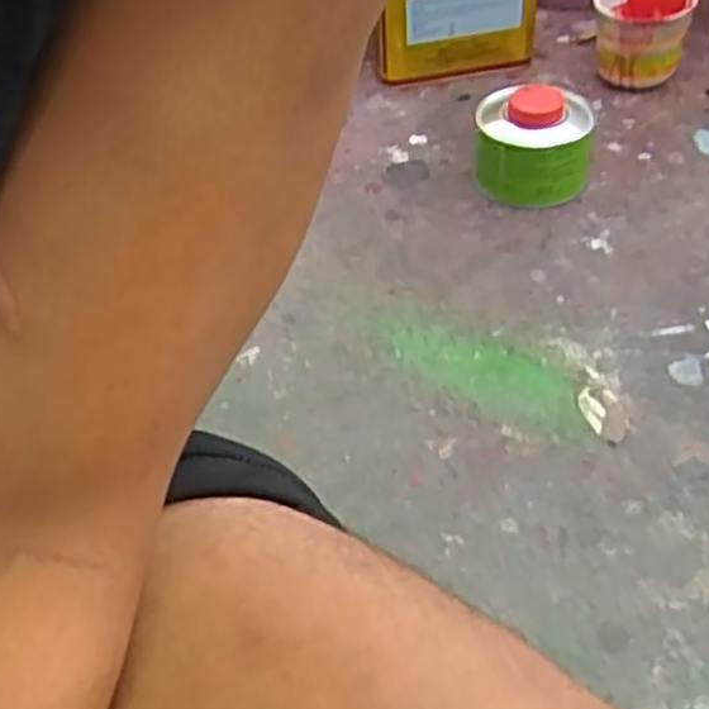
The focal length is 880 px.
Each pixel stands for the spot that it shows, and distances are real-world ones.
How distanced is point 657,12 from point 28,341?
2.857ft

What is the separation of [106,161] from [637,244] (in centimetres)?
59.6

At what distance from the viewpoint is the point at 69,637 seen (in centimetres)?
23.6

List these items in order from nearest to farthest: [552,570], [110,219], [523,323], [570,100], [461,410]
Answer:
[110,219], [552,570], [461,410], [523,323], [570,100]

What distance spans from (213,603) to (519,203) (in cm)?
55.6

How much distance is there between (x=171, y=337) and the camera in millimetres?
224

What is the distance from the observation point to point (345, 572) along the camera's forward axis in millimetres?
262

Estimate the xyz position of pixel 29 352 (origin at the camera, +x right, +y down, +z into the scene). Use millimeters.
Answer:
(-78, 0, 211)

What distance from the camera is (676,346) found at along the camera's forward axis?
2.091 feet

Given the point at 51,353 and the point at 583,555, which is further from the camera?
the point at 583,555

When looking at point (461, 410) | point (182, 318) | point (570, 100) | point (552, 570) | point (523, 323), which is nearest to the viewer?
point (182, 318)

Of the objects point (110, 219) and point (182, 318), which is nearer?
point (110, 219)

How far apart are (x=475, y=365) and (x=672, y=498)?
16.6 cm

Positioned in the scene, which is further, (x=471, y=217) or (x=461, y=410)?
(x=471, y=217)

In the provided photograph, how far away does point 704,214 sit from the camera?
741 mm

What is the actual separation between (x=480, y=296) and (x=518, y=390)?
10.8 cm

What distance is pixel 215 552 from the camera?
0.283 meters

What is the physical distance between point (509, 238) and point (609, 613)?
13.50 inches

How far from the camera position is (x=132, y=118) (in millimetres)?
193

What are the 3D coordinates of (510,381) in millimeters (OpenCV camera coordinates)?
(110, 19, 620)

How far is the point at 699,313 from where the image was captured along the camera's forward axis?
0.666 m

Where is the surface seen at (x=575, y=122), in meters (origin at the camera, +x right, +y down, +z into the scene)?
(0.185, -0.195, 0.744)

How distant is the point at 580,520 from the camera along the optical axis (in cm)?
53.5
